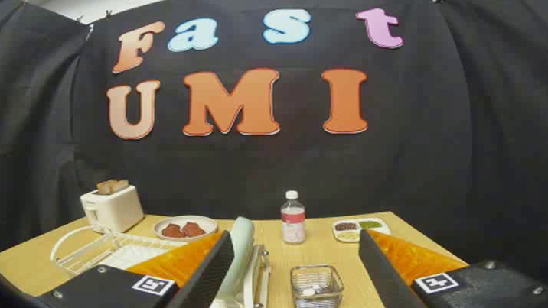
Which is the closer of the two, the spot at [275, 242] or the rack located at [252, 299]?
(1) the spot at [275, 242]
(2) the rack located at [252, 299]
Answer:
2
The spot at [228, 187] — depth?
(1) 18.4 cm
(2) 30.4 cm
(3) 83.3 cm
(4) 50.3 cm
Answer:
3
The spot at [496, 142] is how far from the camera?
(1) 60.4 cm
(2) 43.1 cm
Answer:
1
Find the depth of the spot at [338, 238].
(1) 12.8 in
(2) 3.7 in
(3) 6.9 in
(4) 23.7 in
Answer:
4
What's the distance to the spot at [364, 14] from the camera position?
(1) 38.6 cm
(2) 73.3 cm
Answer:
2
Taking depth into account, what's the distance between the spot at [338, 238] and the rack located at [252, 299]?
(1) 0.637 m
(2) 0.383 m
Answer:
2
